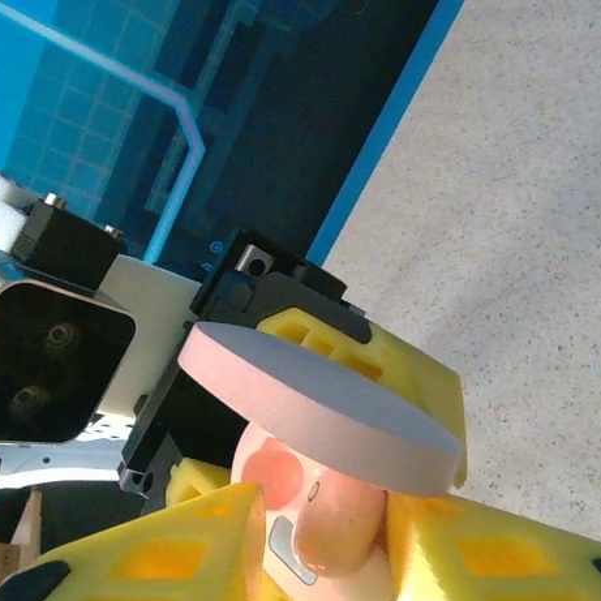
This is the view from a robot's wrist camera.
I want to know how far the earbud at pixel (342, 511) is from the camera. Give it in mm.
93
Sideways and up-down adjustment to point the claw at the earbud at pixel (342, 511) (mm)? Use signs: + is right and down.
(3, 1)
